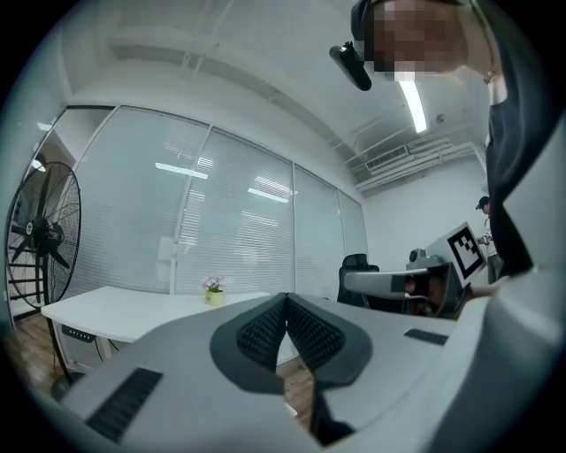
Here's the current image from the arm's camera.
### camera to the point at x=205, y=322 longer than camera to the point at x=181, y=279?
No.

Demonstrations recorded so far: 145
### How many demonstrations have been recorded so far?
145 demonstrations

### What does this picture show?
It shows a gripper's dark jaws in an office-like room with a white table, a flower pot, a standing fan and a person leaning in from the right.

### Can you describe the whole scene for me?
This is a wide fisheye view of an office-like room with glass partitions, blinds and a white ceiling with exposed ducts. A white table with a small potted plant of pink flowers stands near the glass, with a large black fan to the left. A person with a blurred face leans in at the upper right, and dark gripper jaws are in the foreground.

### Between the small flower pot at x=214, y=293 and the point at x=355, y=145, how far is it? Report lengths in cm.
325.5cm.

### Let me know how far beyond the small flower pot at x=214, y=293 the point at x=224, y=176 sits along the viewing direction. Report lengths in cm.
44.0cm.

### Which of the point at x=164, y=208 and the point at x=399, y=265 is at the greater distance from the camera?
The point at x=399, y=265.

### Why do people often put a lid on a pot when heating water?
A lid traps heat and steam, so the water boils sooner.

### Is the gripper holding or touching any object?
No, the gripper does not appear to be holding anything.

